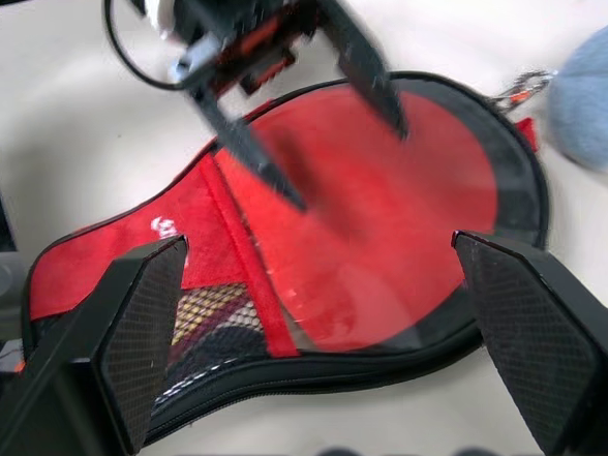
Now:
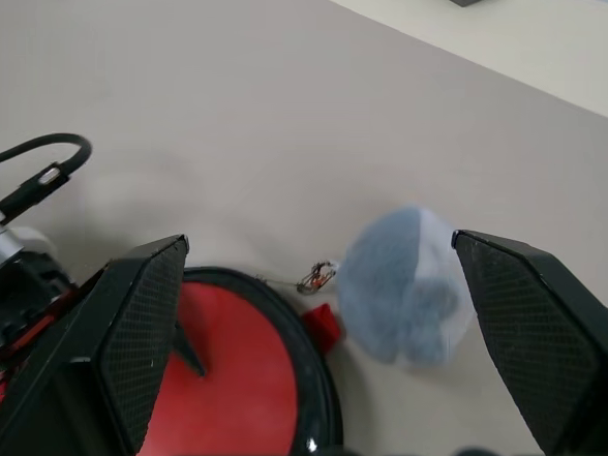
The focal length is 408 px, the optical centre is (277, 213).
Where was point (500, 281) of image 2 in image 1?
on the gripper
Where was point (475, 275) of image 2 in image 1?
on the gripper
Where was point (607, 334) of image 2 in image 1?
on the gripper
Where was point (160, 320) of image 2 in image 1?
on the gripper
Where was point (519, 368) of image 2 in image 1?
on the gripper
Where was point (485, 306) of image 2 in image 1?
on the gripper
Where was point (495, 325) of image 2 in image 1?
on the gripper
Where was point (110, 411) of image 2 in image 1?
on the gripper
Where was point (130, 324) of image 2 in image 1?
on the gripper
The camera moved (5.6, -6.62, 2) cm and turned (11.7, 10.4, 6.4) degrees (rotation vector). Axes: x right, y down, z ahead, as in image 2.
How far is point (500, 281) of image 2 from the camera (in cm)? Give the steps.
Match in image 1: it moves with the camera, so can't triangulate
Depth by eye ≈ 8.2 cm
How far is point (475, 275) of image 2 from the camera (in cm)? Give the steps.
Match in image 1: it moves with the camera, so can't triangulate
Depth by eye ≈ 9.4 cm
